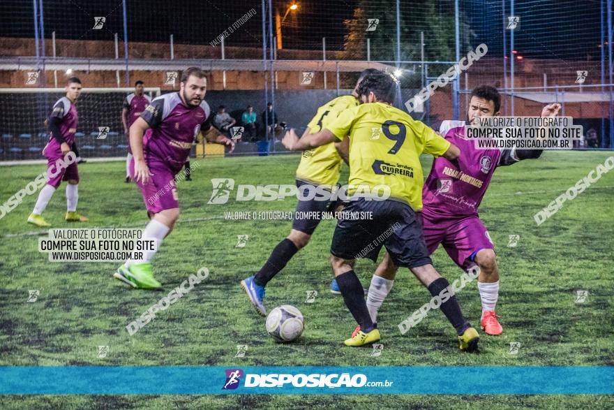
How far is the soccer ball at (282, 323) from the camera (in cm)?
502.7
